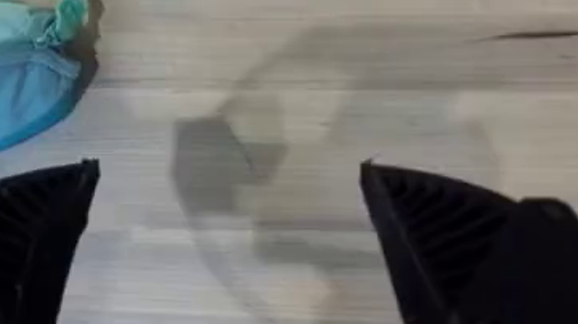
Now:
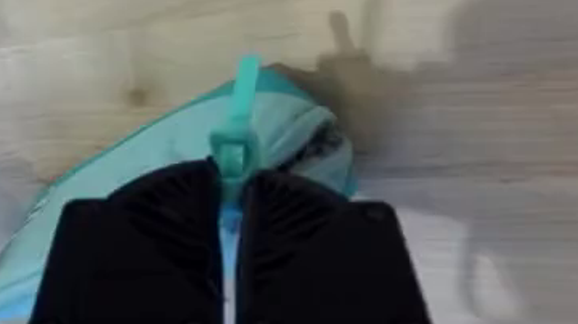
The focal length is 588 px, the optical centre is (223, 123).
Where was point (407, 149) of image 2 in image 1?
[113, 66]
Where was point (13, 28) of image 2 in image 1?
out of view
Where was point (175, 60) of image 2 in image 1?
out of view
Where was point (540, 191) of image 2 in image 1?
[199, 101]
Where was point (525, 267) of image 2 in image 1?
[187, 159]
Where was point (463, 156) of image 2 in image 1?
[151, 73]
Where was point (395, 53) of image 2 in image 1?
out of view
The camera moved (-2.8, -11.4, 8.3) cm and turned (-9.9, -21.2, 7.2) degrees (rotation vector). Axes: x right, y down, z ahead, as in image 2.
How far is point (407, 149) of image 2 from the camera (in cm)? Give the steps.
In image 1: (113, 66)
Lens distortion: small
Without the rotation = (113, 66) rotated by (9.9, 21.2, -7.2) degrees = (320, -39)
Shift in y = -39 - 149 = -188 px
Pixels from centre = -39 - 123 = -162 px
Depth = (focal length × move down - pixels from centre × move ahead) / shift = (588 × (-11.4) - (-162) × 8.3) / (-188) = (-6703.2 - (-1344.6)) / (-188) = -5358.6 / (-188) = 28.5 cm
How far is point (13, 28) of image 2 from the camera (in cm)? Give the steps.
In image 1: out of view, so can't triangulate
Depth ≈ 36.2 cm
